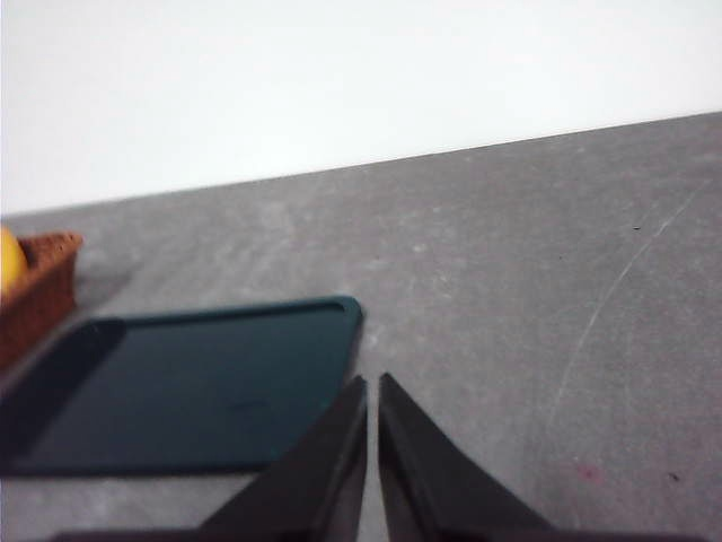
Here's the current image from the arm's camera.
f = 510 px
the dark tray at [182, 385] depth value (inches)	14
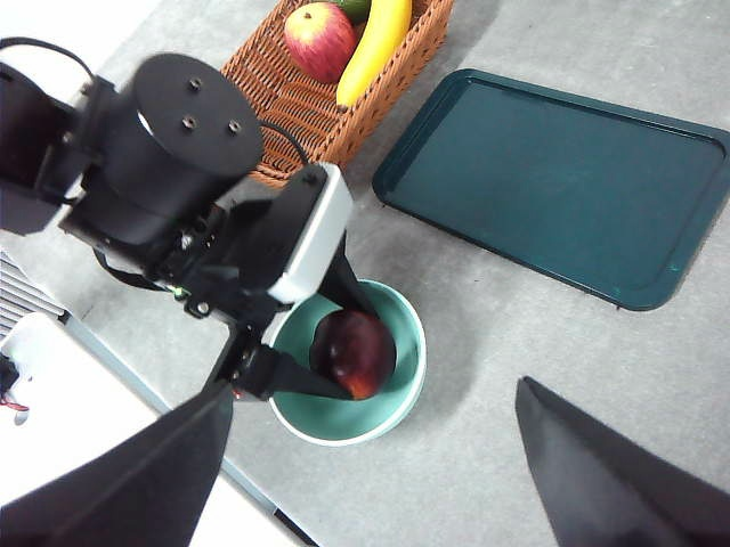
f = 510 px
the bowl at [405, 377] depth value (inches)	14
